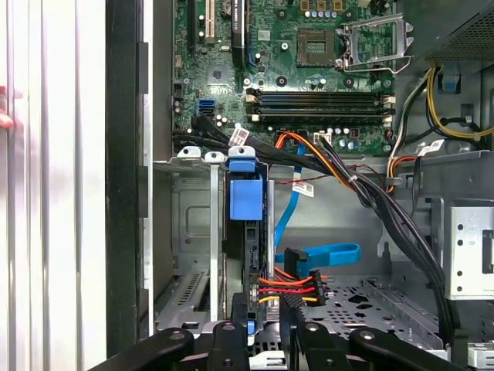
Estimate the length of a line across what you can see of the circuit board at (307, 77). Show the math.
True size ≈ 24.4 cm
Endpoints: (174, 76), (392, 78)
Size in the image = √((392 − 174)² + (78 − 76)²) = 218 px
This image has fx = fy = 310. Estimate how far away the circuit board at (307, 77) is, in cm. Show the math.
Distance = focal length × true size / size in the image = 310 × 24.4 / 218 = 34.7 cm
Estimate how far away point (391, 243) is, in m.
0.302
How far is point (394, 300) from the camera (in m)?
0.312
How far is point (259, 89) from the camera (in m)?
0.330
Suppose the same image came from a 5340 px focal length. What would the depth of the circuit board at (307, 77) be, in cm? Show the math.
Distance = focal length × true size / size in the image = 5340 × 24.4 / 218 = 597.7 cm
